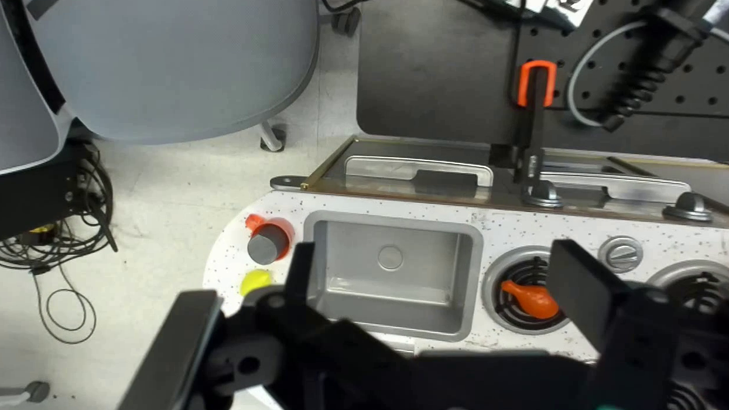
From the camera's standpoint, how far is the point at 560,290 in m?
0.153

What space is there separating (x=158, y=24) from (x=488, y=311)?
0.655 meters

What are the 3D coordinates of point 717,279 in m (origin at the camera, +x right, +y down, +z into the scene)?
(0.454, 0.096, 0.555)

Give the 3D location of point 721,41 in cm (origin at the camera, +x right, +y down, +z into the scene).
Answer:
(28.9, -13.2, 35.0)

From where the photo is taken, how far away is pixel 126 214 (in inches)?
51.38

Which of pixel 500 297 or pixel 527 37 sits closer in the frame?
pixel 527 37

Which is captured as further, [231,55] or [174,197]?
[174,197]

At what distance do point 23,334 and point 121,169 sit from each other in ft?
2.516

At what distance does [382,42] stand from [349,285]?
1.389ft

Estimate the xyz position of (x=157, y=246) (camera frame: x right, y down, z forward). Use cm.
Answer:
(-63.7, 12.9, 131.8)

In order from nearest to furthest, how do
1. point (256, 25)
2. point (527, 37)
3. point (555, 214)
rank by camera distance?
point (527, 37), point (555, 214), point (256, 25)

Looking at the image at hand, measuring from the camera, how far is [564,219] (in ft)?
1.865

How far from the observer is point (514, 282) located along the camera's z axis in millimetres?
584

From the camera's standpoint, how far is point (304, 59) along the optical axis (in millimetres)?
665

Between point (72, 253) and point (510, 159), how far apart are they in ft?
4.709

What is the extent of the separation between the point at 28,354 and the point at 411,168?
5.304 ft

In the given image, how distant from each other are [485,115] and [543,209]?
23.7 centimetres

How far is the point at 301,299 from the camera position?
117 mm

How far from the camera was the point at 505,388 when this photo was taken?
8.6 cm

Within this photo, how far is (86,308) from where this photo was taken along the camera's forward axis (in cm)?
142.6

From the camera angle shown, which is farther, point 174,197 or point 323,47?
point 174,197

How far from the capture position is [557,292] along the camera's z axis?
0.508ft

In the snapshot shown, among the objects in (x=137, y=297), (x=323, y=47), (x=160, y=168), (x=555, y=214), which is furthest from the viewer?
(x=137, y=297)
